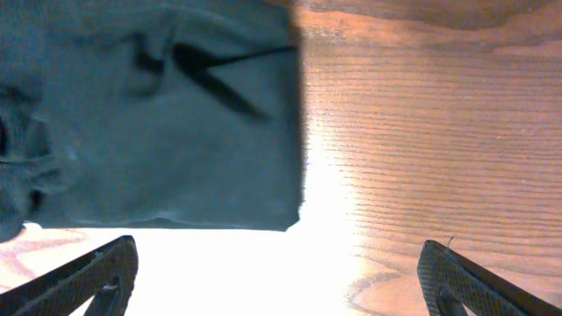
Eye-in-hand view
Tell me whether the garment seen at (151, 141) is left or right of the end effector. left
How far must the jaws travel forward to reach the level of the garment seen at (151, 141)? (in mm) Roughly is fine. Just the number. 135
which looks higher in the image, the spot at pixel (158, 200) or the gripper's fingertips the spot at pixel (158, 200)
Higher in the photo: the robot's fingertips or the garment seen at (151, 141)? the garment seen at (151, 141)
